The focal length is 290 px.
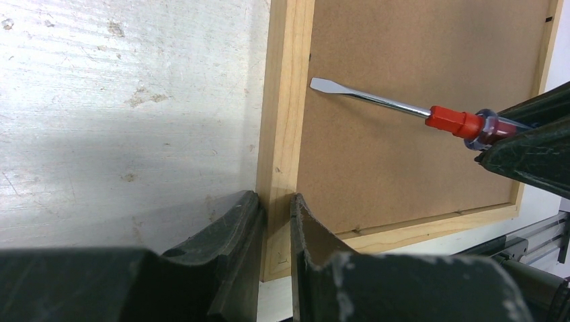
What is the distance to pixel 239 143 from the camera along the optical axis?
0.13 meters

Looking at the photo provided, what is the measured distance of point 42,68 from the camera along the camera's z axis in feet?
0.30

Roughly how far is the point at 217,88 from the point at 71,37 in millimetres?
51

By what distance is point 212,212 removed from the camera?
0.13m

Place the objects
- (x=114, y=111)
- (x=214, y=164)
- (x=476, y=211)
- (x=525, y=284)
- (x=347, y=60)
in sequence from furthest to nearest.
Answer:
(x=525, y=284), (x=476, y=211), (x=347, y=60), (x=214, y=164), (x=114, y=111)

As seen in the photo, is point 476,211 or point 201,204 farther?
point 476,211

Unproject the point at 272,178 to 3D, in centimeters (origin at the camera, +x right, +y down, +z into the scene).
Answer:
(-0.5, 0.7, 13.7)

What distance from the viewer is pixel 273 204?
5.52 inches

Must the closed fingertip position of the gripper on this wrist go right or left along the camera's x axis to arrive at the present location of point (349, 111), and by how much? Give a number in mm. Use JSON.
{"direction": "right", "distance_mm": 43}

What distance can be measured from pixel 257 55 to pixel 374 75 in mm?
76

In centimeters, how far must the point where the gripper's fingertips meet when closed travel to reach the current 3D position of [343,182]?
4.7

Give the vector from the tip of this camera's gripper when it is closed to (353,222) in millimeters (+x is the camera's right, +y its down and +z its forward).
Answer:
(49, 20, 34)

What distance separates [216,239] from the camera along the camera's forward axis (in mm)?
84

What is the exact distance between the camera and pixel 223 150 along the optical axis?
0.13 m

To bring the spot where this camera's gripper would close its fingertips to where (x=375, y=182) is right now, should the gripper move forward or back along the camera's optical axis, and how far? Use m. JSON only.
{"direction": "forward", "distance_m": 0.038}

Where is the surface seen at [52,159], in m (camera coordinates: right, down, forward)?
(-0.079, -0.002, 0.098)

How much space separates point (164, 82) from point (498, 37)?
268 millimetres

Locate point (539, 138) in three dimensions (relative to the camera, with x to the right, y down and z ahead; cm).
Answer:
(10.8, -1.1, 12.2)

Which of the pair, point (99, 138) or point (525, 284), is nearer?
point (99, 138)

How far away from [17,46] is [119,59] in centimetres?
2.7

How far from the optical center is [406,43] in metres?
0.18

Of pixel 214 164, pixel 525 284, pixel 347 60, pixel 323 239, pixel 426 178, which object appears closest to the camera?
pixel 323 239

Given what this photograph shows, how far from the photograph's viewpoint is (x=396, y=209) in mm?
205

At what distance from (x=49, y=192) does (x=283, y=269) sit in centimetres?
10.7

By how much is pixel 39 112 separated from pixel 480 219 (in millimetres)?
322

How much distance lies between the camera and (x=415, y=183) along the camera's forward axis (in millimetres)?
212

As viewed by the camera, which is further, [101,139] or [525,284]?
[525,284]
